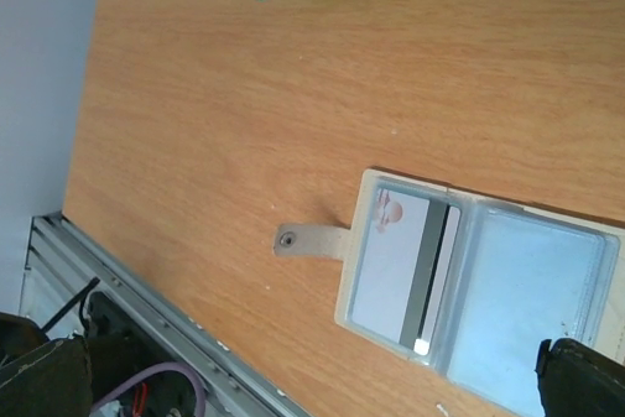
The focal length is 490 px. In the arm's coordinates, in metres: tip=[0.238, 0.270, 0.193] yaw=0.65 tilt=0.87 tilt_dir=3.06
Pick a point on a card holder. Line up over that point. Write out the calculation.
Card holder: at (459, 279)
Going straight down, the gripper lands at: (562, 289)
Offset right in the picture ≈ -0.050 m
Offset up in the picture ≈ 0.002 m
Picture right, in the arm's axes = (cos(yaw), sin(yaw)) = (cos(0.65), sin(0.65)) = (0.796, 0.605)
Picture up, in the arm's axes = (-sin(yaw), cos(yaw)) = (-0.605, 0.796)
Move = offset right * picture right + offset up * picture up = -0.050 * (0.796, 0.605) + 0.002 * (-0.605, 0.796) = (-0.041, -0.029) m
Target = tip + move = (0.238, 0.270) + (-0.041, -0.029) = (0.197, 0.241) m
Distance to move = sqrt((-0.041)^2 + (-0.029)^2) = 0.050 m
Lined up to begin with (within 0.02 m)? 0.050 >= 0.02, so no
